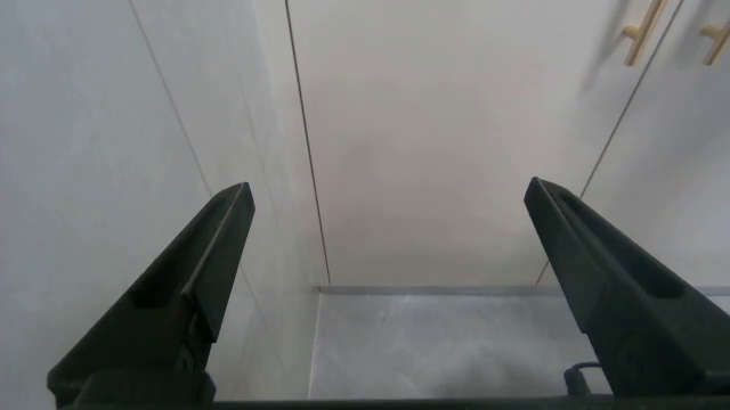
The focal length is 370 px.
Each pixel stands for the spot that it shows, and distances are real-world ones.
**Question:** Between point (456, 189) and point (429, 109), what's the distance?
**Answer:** 14.9 centimeters

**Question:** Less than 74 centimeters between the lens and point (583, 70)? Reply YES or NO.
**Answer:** YES

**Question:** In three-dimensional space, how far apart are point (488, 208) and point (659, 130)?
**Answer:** 24.6 centimeters

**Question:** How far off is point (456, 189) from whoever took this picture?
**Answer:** 57.5 centimeters

